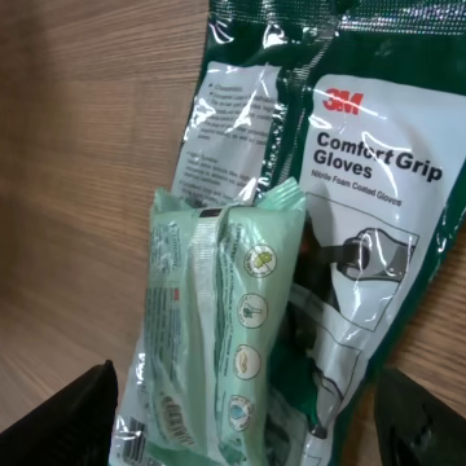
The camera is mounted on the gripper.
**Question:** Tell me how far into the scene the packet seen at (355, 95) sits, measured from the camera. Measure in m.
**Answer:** 0.156

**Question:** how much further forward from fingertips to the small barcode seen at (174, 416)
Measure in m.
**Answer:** 0.059

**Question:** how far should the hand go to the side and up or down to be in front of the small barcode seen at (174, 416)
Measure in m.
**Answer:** left 0.031, down 0.076

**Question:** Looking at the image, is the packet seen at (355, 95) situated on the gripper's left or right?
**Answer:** right

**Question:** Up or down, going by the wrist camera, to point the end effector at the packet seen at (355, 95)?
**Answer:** up

